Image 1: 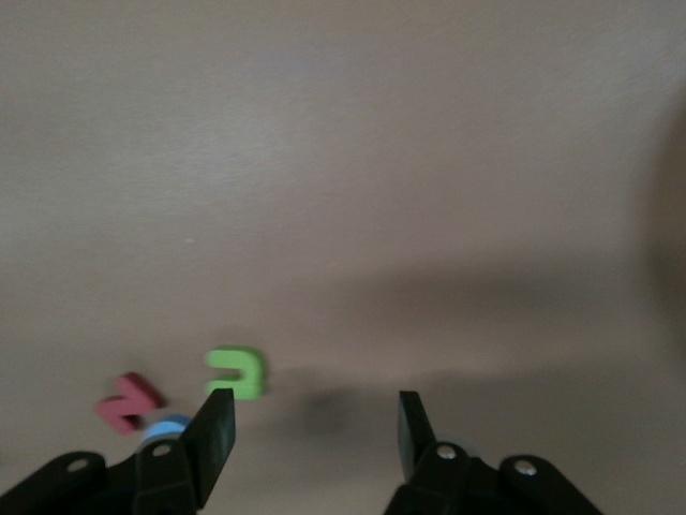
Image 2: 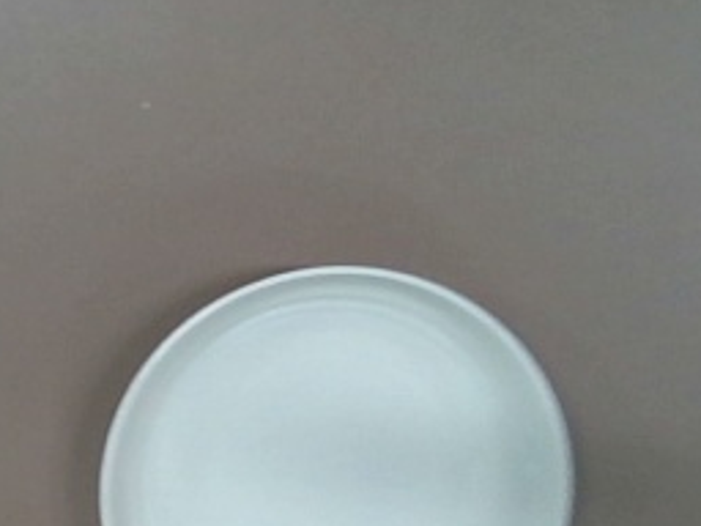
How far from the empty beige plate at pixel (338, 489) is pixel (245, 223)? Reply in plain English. A string stretched from pixel (245, 223) to the empty beige plate at pixel (338, 489) would measure 12.3 centimetres.
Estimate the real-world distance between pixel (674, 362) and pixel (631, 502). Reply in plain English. Straight-line distance, pixel (674, 362) to pixel (631, 502): 6.4 centimetres.
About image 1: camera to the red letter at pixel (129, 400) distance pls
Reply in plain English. The red letter at pixel (129, 400) is at a depth of 19.4 centimetres.
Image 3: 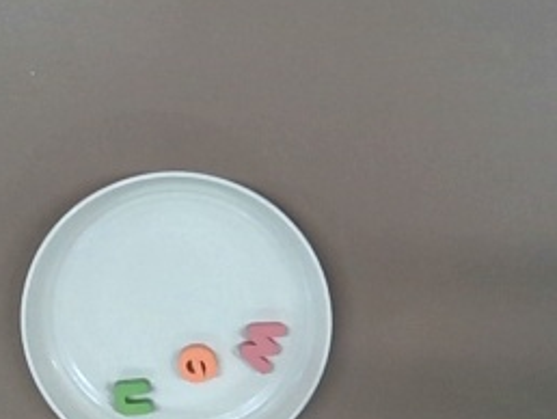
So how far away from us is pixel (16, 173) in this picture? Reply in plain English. Seen from the camera, pixel (16, 173) lies at a depth of 53.0 centimetres.
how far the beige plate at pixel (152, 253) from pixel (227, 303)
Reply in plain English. The distance separating the beige plate at pixel (152, 253) and pixel (227, 303) is roughly 5.9 centimetres.
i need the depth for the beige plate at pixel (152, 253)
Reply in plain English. In this image, the depth of the beige plate at pixel (152, 253) is roughly 53.8 centimetres.
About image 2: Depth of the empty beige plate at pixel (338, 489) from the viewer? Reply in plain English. Seen from the camera, the empty beige plate at pixel (338, 489) lies at a depth of 46.6 centimetres.
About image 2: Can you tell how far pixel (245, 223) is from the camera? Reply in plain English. Measured from the camera, pixel (245, 223) is 45.5 centimetres away.
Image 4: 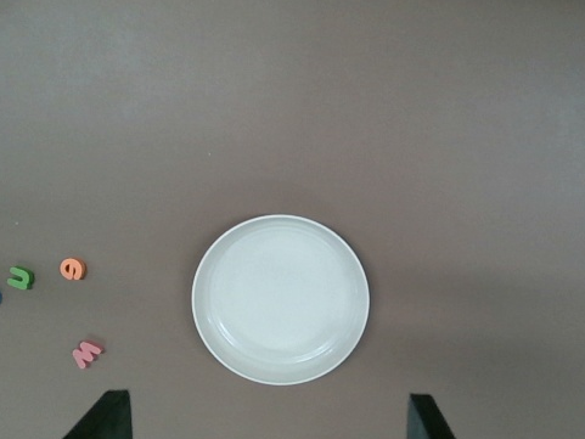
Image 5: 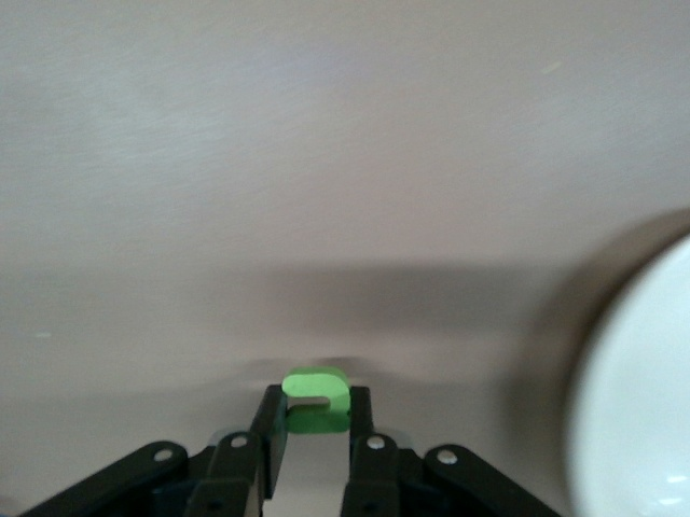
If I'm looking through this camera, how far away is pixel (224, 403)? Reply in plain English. The camera is separated from pixel (224, 403) by 18.2 centimetres.
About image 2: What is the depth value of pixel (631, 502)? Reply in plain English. The estimated depth of pixel (631, 502) from the camera is 48.7 centimetres.
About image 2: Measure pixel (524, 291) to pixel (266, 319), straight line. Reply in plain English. Between pixel (524, 291) and pixel (266, 319), the distance is 11.0 centimetres.
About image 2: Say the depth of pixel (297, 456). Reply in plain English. Pixel (297, 456) has a depth from the camera of 46.2 centimetres.
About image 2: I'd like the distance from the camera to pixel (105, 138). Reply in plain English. Looking through the camera, pixel (105, 138) is about 44.5 centimetres away.
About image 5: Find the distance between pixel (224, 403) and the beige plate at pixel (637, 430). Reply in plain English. The actual distance between pixel (224, 403) and the beige plate at pixel (637, 430) is close to 18.7 centimetres.
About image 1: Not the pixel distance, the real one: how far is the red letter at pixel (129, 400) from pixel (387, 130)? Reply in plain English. The Euclidean distance from the red letter at pixel (129, 400) to pixel (387, 130) measures 17.3 centimetres.
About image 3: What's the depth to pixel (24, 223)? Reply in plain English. The camera is separated from pixel (24, 223) by 53.6 centimetres.
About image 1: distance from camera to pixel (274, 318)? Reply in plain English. The range from the camera to pixel (274, 318) is 19.4 centimetres.
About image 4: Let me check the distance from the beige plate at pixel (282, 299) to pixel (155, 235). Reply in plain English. The distance of the beige plate at pixel (282, 299) from pixel (155, 235) is about 16.5 centimetres.
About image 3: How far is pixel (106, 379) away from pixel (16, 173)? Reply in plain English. Pixel (106, 379) and pixel (16, 173) are 14.8 centimetres apart.
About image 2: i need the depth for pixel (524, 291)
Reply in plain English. The distance from the camera to pixel (524, 291) is 47.2 centimetres.
